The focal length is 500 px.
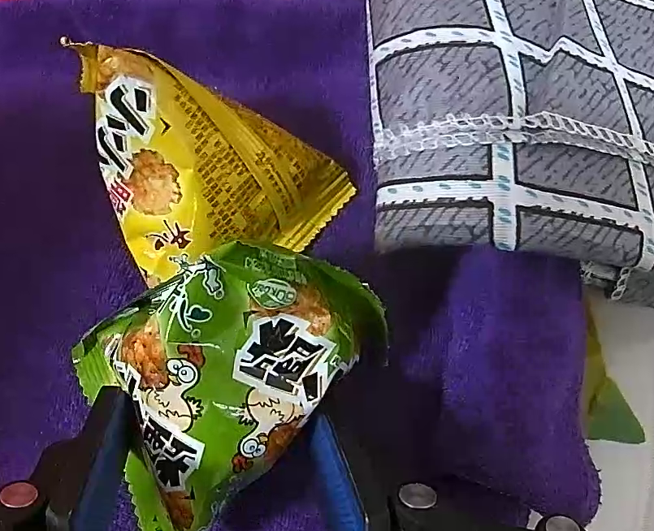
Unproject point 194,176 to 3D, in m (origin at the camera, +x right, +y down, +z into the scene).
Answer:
(-0.031, -0.021, 0.115)

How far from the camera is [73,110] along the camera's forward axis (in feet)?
0.532

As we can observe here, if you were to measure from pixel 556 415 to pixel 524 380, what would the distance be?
11mm

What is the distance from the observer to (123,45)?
0.161m

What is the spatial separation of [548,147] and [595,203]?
1.7 centimetres

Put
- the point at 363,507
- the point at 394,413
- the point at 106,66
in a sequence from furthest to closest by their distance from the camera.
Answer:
1. the point at 394,413
2. the point at 106,66
3. the point at 363,507

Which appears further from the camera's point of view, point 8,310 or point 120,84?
point 8,310

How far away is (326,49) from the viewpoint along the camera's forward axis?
155mm

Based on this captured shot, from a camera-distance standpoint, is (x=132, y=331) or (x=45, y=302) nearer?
(x=132, y=331)

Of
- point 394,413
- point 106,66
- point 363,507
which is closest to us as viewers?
point 363,507

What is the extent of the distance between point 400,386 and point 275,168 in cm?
6.7

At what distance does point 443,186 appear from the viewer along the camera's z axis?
0.112m

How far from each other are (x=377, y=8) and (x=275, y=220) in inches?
2.72

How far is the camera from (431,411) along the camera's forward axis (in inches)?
5.09

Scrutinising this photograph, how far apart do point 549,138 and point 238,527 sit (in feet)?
0.406

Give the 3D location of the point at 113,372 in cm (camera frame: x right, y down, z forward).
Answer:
(-4.6, 2.4, 10.1)

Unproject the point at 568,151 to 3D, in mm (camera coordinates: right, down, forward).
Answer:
(60, -27, 110)

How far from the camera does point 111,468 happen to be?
8.4 centimetres

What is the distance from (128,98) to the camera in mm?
103

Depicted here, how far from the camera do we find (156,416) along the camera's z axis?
9.2cm

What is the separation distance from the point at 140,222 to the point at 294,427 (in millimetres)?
67

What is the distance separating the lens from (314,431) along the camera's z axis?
101mm

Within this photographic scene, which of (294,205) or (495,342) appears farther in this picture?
(294,205)
